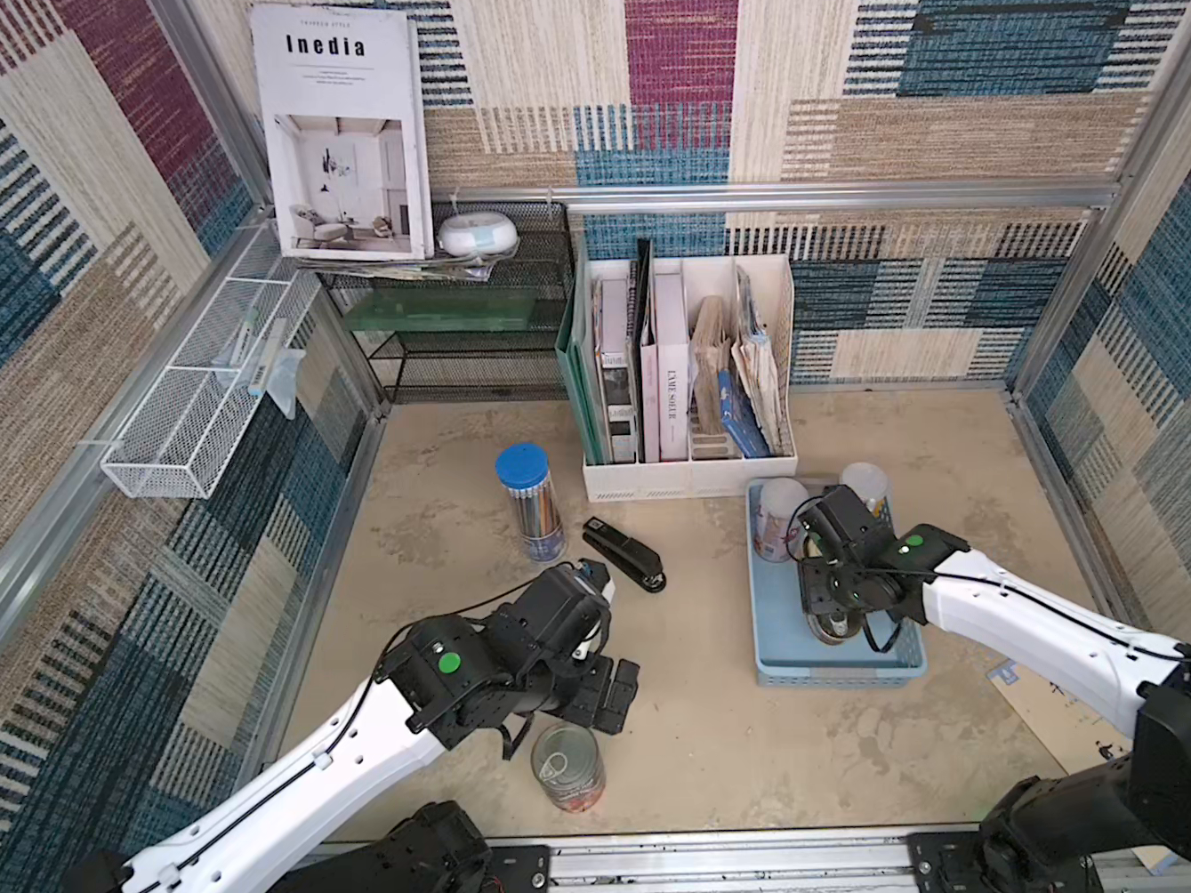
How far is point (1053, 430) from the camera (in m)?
1.185
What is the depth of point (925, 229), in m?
1.034
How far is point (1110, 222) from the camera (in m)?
0.984
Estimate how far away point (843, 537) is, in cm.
67.3
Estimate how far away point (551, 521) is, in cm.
95.4
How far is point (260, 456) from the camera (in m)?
0.929
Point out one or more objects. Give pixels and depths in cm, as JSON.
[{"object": "silver round pull-tab can", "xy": [566, 759], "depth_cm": 73.5}, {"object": "white file organizer box", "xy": [691, 366], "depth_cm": 95.7}, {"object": "black wire shelf rack", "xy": [458, 329], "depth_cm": 97.0}, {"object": "Inedia magazine", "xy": [350, 174], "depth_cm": 79.8}, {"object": "white round device", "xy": [482, 232], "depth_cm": 87.1}, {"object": "white wire basket", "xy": [216, 382], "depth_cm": 76.6}]
